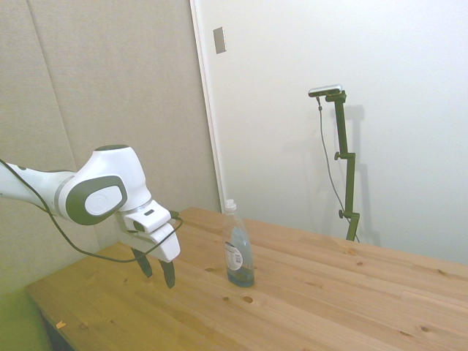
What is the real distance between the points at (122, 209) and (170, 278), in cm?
20.1
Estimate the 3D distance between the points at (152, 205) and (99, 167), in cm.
14.0
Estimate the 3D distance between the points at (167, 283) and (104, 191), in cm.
27.5
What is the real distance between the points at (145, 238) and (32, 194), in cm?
23.1
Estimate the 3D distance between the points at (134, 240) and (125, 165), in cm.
19.8
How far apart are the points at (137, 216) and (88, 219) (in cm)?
10.1
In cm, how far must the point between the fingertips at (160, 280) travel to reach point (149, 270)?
4.3
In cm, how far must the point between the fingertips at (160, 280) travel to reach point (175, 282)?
4.9
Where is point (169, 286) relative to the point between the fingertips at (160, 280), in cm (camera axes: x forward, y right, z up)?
-4.0, 3.1, 0.1
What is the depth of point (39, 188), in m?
0.56
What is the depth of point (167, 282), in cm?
66.5
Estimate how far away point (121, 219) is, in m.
0.61
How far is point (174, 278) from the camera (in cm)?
68.1
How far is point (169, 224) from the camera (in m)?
0.61
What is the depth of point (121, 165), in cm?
56.8
